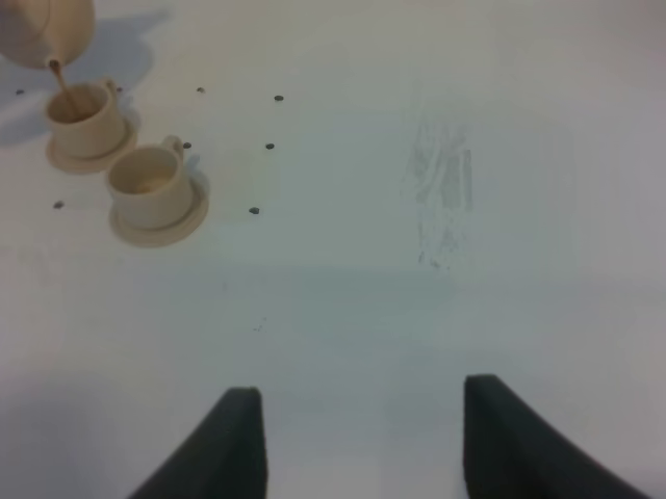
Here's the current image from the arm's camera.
* **the teapot lateral side:** Left.
* **distance camera to the teapot:** 46.6 cm.
